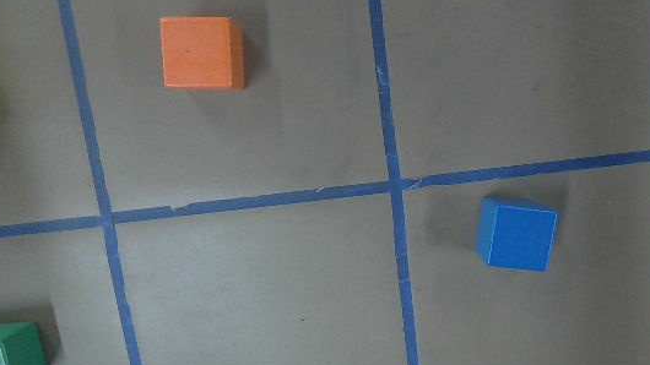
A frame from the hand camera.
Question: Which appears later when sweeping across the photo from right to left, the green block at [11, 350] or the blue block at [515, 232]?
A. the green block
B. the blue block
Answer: A

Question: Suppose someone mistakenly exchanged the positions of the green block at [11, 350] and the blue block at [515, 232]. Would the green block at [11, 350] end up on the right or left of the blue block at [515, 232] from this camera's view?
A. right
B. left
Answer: A

